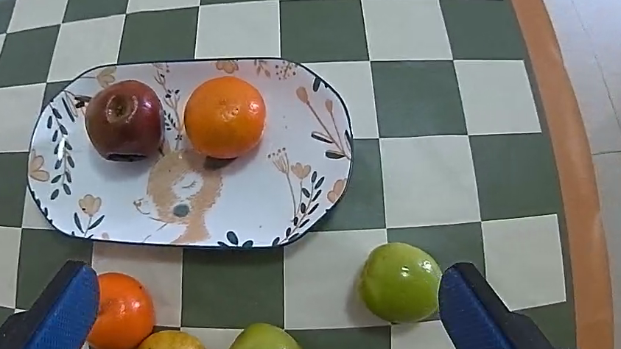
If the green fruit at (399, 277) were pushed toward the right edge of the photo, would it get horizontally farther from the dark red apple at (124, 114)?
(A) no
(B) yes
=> B
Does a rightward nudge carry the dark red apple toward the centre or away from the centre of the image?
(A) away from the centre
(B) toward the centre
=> B
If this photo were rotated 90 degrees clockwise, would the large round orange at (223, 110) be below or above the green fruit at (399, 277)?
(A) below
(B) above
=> B
